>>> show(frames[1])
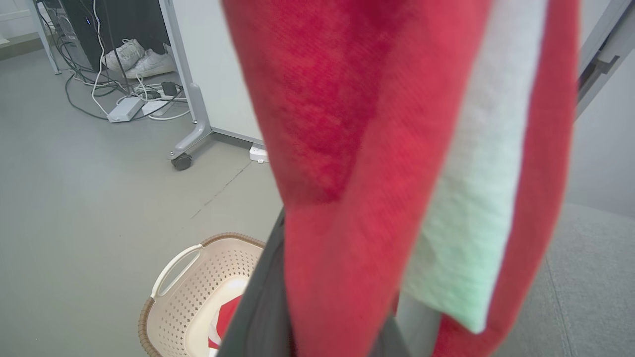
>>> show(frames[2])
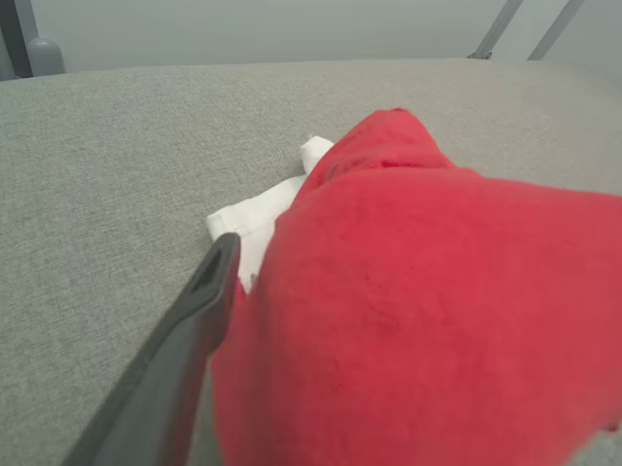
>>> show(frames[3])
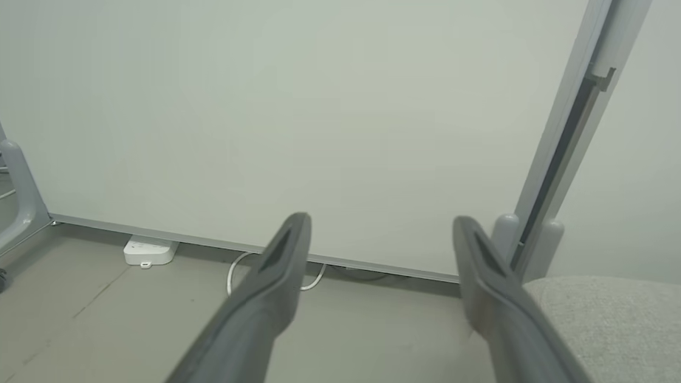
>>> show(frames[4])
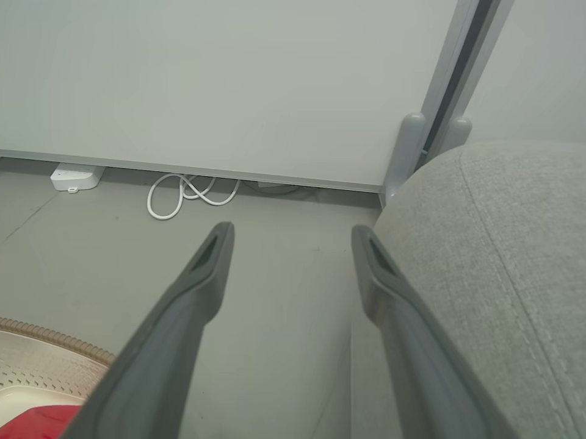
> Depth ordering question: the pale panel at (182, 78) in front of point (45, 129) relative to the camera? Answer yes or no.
Yes.
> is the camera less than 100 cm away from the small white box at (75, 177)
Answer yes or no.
Yes.
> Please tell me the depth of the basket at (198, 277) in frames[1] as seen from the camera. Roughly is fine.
Roughly 49 cm.
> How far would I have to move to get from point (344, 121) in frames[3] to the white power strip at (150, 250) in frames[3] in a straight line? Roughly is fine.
roughly 52 cm
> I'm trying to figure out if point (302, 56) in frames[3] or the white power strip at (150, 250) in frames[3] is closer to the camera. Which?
Point (302, 56) in frames[3] is in front.
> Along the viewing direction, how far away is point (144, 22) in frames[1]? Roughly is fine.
Its depth is about 130 cm.
